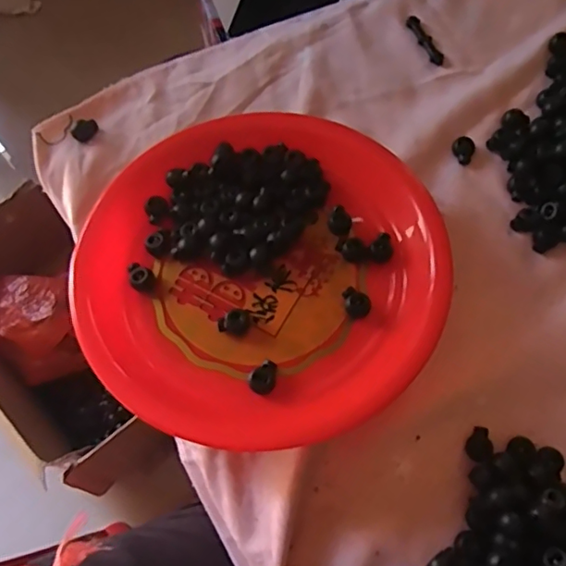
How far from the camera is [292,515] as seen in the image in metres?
0.359

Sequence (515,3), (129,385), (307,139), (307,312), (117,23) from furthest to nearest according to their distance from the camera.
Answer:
(117,23) > (515,3) > (307,139) > (307,312) > (129,385)

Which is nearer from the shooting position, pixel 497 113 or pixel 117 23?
pixel 497 113

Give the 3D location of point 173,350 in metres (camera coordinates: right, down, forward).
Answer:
(-0.076, 0.046, 0.383)

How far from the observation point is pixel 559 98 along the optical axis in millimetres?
466

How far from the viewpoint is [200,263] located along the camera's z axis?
40.9 centimetres

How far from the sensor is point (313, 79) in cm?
48.7

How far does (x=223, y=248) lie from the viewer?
40.2cm

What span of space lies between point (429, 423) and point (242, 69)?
0.333m

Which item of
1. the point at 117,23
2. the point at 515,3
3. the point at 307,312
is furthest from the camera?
the point at 117,23

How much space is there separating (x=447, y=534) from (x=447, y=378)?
0.338ft

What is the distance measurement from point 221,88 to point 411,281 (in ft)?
0.788

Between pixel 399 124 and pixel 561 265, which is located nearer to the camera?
pixel 561 265

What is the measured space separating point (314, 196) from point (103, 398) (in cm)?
54.9

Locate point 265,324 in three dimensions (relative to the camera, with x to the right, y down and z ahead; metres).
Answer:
(-0.012, 0.029, 0.389)

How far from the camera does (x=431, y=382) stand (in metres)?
0.398

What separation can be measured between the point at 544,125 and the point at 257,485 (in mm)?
357

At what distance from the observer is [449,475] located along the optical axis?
37.7cm

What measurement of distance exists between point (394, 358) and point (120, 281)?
202 millimetres

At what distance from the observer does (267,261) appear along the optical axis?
0.404m

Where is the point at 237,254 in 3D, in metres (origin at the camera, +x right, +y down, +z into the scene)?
(-0.033, -0.020, 0.400)

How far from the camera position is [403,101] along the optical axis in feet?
1.587

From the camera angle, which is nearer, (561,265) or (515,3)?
(561,265)
